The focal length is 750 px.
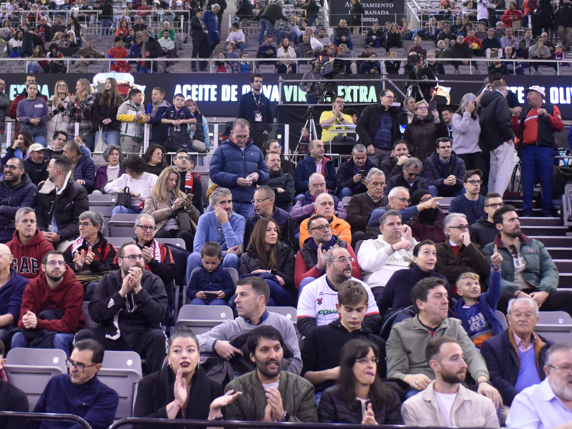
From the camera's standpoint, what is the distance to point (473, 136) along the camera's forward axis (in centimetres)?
959

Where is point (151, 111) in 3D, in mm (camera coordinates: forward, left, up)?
(10355, 1868, 1429)

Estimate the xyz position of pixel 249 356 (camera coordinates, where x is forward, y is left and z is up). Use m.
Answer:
(4.59, 0.22, -0.88)

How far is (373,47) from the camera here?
17830 millimetres

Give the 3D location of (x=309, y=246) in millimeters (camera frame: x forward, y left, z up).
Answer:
(6458, -197, -278)

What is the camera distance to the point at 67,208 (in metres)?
7.16

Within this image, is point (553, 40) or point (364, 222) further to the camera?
point (553, 40)

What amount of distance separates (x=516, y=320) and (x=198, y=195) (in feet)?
13.2

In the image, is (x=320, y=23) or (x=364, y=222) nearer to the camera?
(x=364, y=222)

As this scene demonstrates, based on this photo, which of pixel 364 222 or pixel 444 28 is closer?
pixel 364 222

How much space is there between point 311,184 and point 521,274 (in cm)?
238

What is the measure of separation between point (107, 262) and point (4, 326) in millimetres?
1051

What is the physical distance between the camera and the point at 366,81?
12021 millimetres

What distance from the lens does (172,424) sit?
12.2 ft

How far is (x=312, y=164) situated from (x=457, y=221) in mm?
3273

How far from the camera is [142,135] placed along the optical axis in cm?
1041

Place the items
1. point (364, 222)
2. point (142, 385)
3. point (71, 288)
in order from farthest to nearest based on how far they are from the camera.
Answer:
point (364, 222)
point (71, 288)
point (142, 385)

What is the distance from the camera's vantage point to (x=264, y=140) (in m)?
11.0

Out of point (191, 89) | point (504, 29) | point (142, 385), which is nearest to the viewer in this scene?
point (142, 385)

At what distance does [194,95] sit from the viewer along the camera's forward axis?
1351cm

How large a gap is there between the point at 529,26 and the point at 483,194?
11.1m

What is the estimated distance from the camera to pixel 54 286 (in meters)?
5.47

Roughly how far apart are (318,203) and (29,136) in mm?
4485
